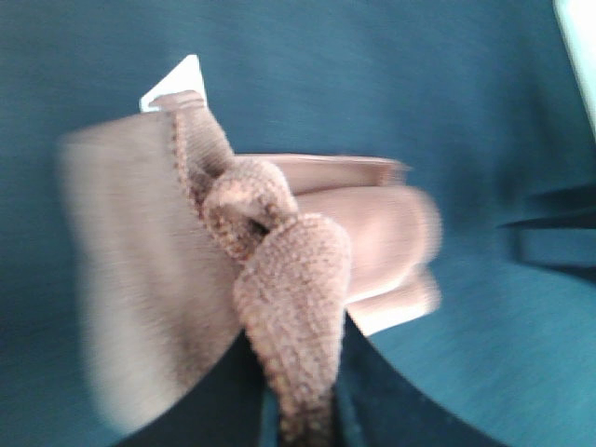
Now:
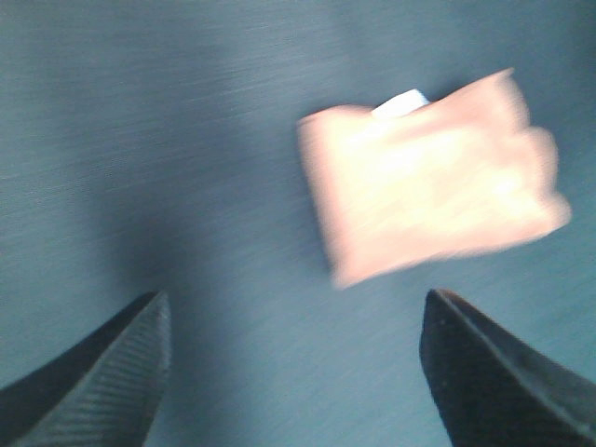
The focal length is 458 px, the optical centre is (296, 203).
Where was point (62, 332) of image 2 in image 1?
out of view
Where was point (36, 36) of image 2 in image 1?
out of view
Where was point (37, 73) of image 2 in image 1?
out of view
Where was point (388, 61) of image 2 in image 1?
[247, 88]
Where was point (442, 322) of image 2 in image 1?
on the gripper
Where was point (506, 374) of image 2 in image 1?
on the gripper
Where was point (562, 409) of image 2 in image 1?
on the gripper
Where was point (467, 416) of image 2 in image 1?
on the gripper
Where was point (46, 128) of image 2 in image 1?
out of view
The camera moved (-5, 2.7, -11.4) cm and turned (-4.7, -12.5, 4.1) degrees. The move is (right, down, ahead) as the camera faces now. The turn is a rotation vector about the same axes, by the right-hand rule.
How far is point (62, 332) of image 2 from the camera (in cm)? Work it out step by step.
Same point in image 1: out of view, so can't triangulate
Estimated depth ≈ 28.8 cm
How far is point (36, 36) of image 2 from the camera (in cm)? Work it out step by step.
Same point in image 1: out of view, so can't triangulate
Estimated depth ≈ 29.1 cm
